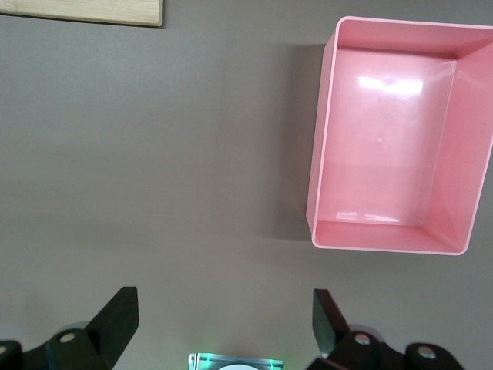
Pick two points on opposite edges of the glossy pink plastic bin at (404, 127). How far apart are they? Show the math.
Real size ≈ 32.3 cm
Edge pixels: (394, 250), (410, 22)
Size in pixels = √((410 − 394)² + (250 − 22)²) = 229 px
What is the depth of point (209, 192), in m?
0.538
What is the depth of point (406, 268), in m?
0.570
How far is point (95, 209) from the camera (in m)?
0.544
